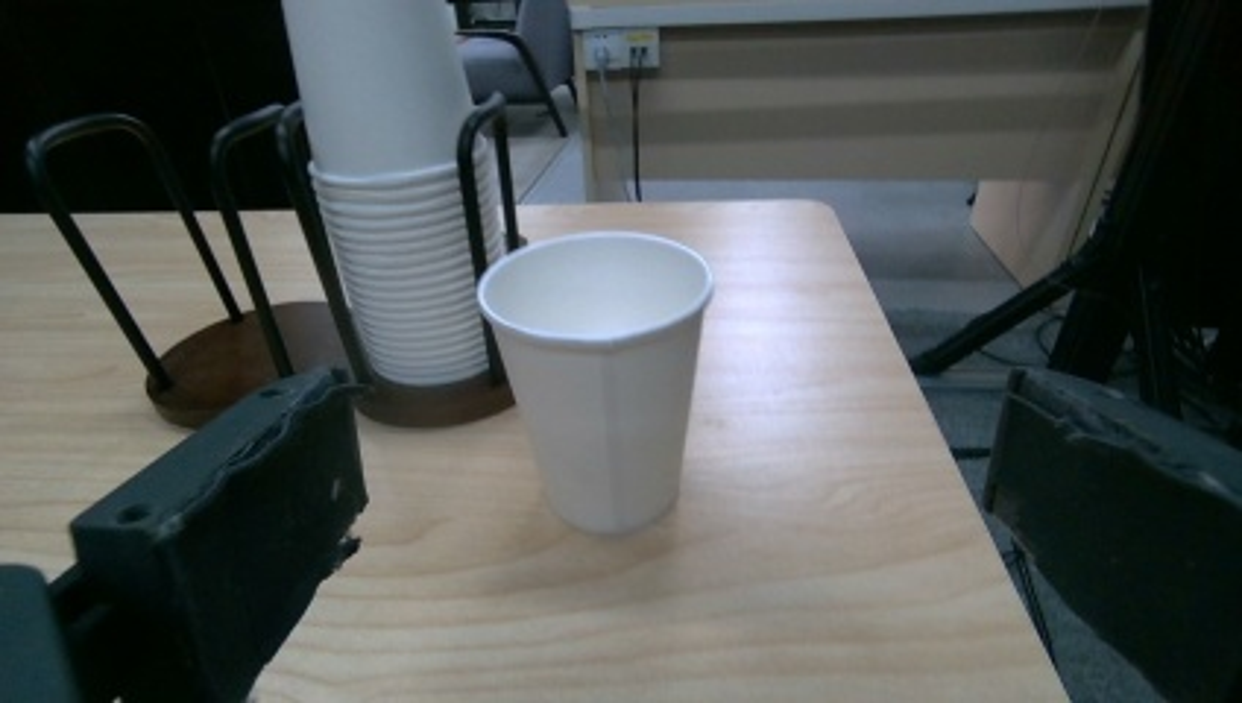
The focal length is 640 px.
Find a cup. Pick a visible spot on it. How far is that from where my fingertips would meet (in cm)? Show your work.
Where the fingertips would meet: pixel (669, 399), depth ≈ 11.2 cm
Cup: pixel (593, 300), depth ≈ 24.5 cm
Forward = object depth − fingertip depth = 24.5 − 11.2 = 13.3 cm
Right of the fingertips ≈ -1.9 cm
Down from the fingertips ≈ -2.9 cm
Straight-line distance = √(forward² + right² + down²) = √(13.3² + (-1.9)² + (-2.9)²) = 13.7 cm
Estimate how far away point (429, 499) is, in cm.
25.3
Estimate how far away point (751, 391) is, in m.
0.302
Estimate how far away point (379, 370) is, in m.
0.301
